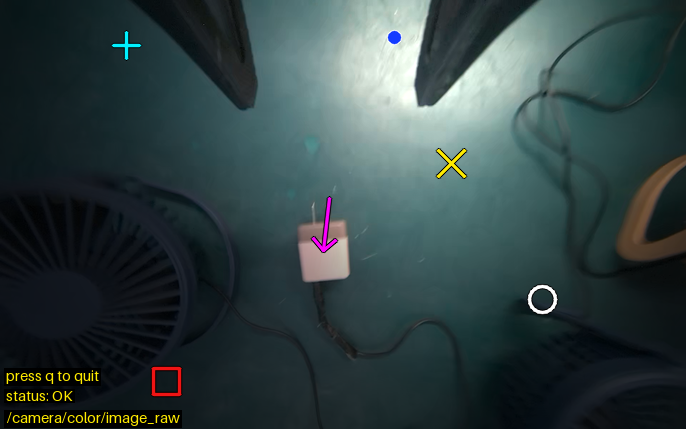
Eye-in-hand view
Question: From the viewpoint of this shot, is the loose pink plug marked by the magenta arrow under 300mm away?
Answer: Yes.

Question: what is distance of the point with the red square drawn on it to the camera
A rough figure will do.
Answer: 240mm.

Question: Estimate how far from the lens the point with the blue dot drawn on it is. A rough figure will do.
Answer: 215mm.

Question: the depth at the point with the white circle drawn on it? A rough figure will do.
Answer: 225mm.

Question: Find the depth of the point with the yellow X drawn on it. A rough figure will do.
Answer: 220mm.

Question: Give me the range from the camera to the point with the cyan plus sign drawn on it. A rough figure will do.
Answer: 221mm.

